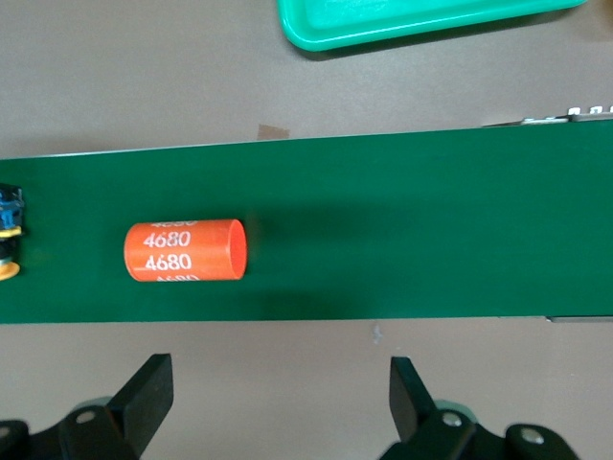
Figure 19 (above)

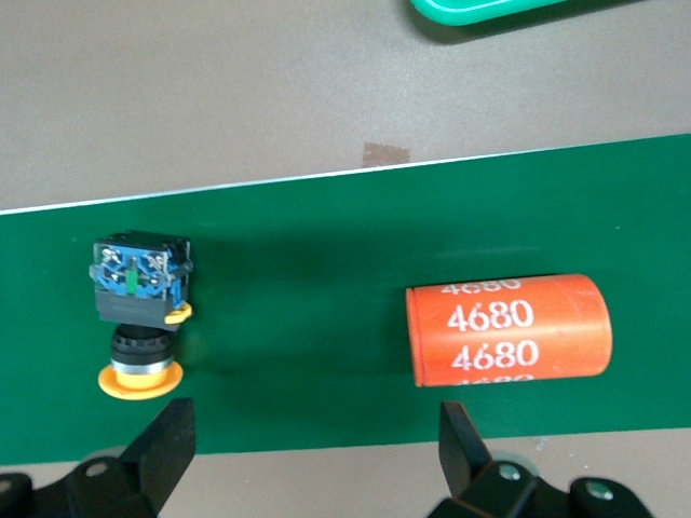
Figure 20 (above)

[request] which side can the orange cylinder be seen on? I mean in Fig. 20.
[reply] Right.
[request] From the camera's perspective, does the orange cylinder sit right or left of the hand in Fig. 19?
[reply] Left.
